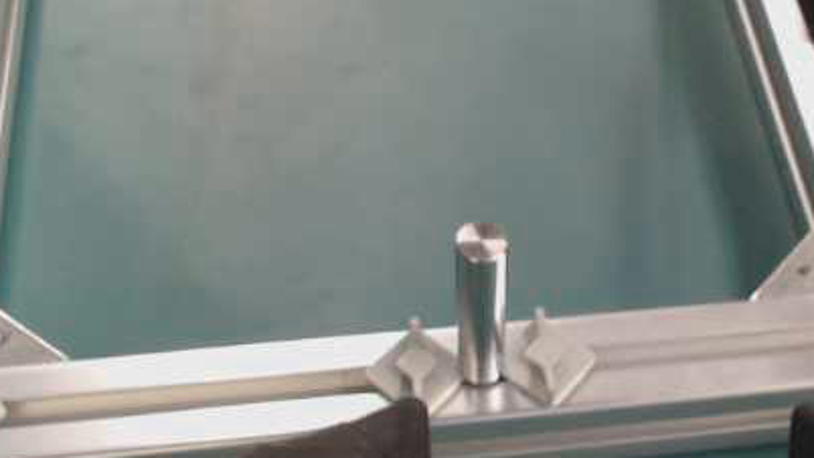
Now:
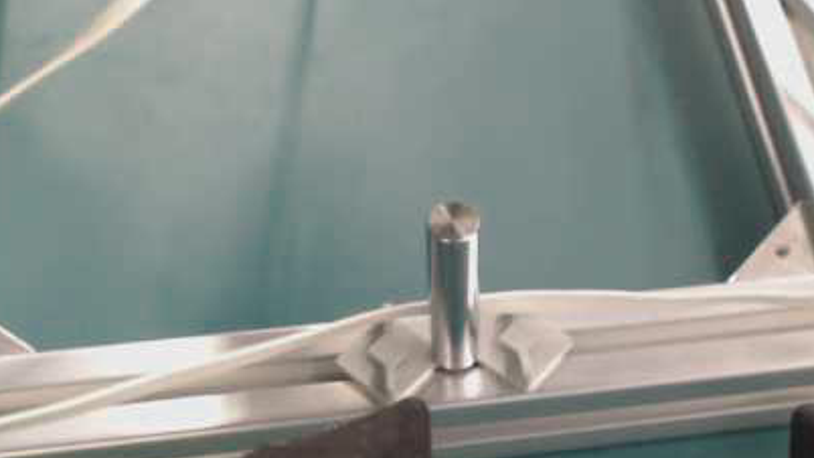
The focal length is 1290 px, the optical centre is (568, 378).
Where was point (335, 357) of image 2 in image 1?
[363, 369]
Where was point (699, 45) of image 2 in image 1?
[725, 61]
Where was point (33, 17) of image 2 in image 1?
[69, 26]
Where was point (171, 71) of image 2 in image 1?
[203, 82]
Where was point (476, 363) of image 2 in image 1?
[502, 378]
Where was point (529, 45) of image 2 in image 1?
[556, 60]
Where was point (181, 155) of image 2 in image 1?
[213, 165]
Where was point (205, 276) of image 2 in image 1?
[235, 286]
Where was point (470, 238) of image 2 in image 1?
[498, 257]
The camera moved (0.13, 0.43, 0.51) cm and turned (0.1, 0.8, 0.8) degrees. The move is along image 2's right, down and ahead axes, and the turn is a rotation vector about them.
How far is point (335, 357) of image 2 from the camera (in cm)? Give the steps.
Match in image 1: (363, 369)
Lens distortion: small
Without the rotation = (363, 369) rotated by (-0.1, -0.8, -0.8) degrees = (344, 374)
Disparity in y = 374 − 357 = 17 px
Pixels from centre = 374 − 378 = -4 px
Depth = (focal length × move down − pixels from centre × move ahead) / disparity = (1290 × 0.43 − (-4) × 0.51) / 17 = (554.7 − (-2.04)) / 17 = 556.74 / 17 = 32.7 cm
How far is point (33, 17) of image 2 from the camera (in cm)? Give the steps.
Match in image 1: (69, 26)
Lens distortion: small
Without the rotation = (69, 26) rotated by (-0.1, -0.8, -0.8) degrees = (44, 34)
Disparity in y = 34 − 17 = 17 px
Pixels from centre = 34 − 378 = -344 px
Depth = (focal length × move down − pixels from centre × move ahead) / disparity = (1290 × 0.43 − (-344) × 0.51) / 17 = (554.7 − (-175.44)) / 17 = 730.14 / 17 = 42.9 cm
